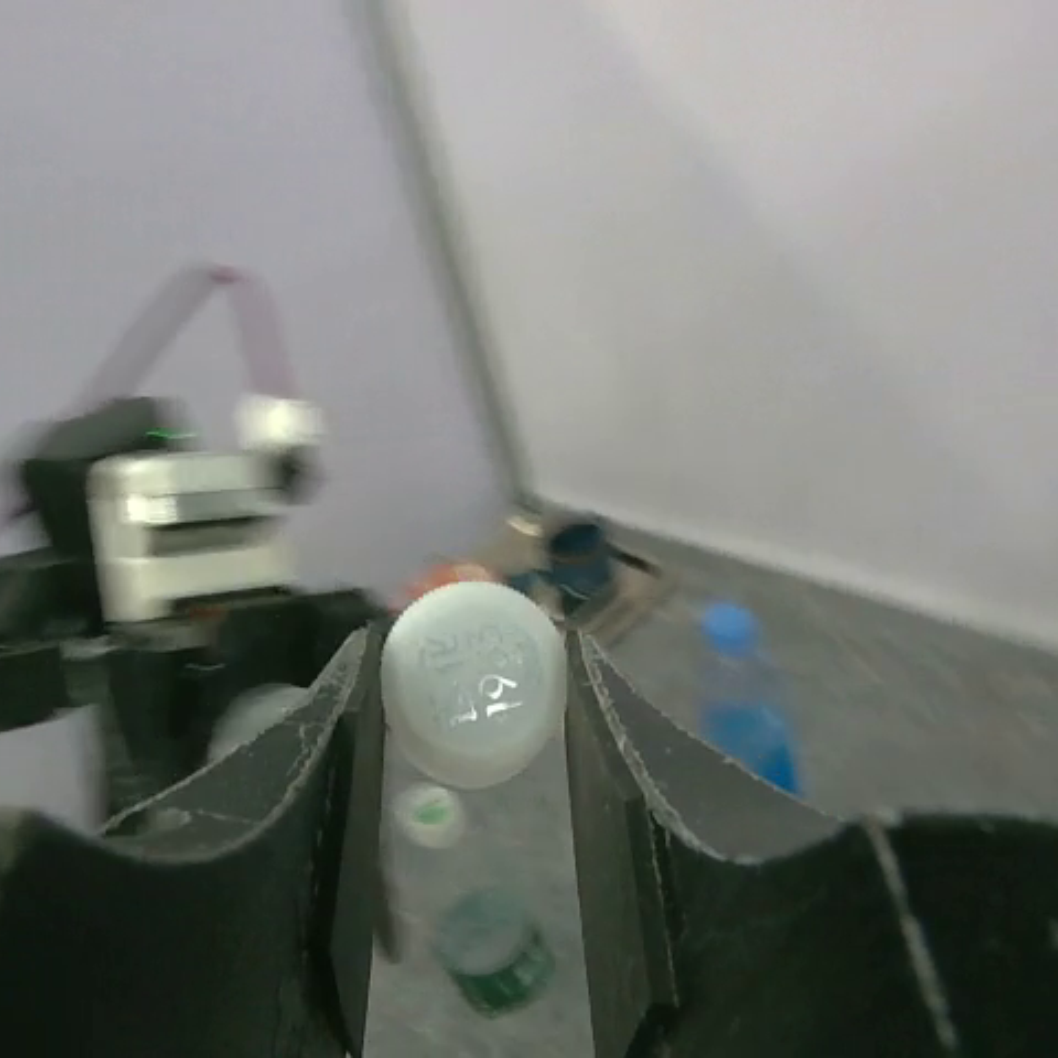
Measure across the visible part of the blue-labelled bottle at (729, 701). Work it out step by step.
True size ≈ 5.1 cm
Edges: (702, 705), (776, 695)
Size in pixels = sqrt((776 - 702)^2 + (705 - 695)^2) = 75 px
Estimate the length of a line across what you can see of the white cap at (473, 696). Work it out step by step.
True size ≈ 3.6 cm
Edges: (473, 583), (473, 787)
Size in pixels = 787 - 583 = 204 px
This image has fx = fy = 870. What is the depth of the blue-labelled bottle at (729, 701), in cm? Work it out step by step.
Depth = focal length * true size / size in pixels = 870 * 5.1 / 75 = 59.2 cm
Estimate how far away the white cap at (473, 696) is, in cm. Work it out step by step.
Depth = focal length * true size / size in pixels = 870 * 3.6 / 204 = 15.4 cm
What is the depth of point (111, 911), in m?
0.045
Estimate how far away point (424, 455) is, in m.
1.104
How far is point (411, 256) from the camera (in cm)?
102.1
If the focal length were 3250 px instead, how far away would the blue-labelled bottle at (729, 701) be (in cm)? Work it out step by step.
Depth = focal length * true size / size in pixels = 3250 * 5.1 / 75 = 221.0 cm
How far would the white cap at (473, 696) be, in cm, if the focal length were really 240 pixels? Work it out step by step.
Depth = focal length * true size / size in pixels = 240 * 3.6 / 204 = 4.2 cm
